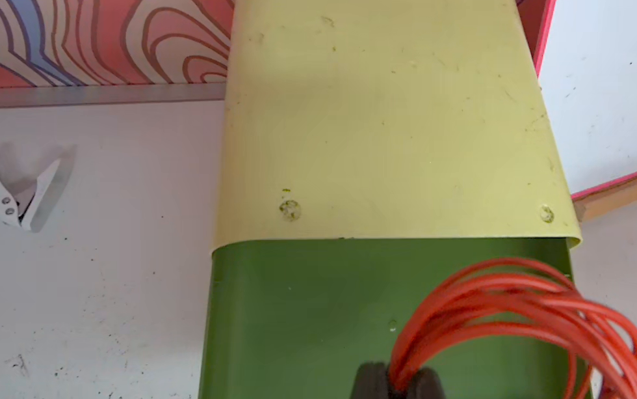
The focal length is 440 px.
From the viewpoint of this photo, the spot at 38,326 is 15.2 in away.
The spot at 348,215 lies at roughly 7.9 in from the camera.
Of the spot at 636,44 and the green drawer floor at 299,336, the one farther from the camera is the spot at 636,44.
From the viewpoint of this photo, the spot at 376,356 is 10.0 in away.
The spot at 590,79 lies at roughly 13.6 in from the camera.
